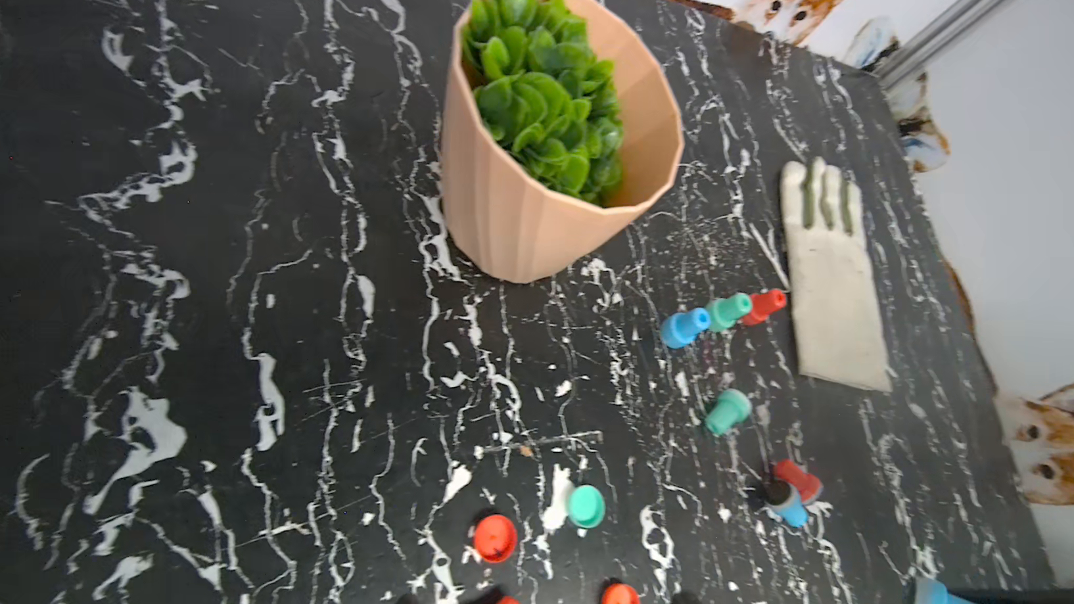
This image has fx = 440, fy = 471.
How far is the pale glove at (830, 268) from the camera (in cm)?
46.7
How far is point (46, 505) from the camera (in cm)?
20.3
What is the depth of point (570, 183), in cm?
24.5
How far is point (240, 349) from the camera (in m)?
0.248
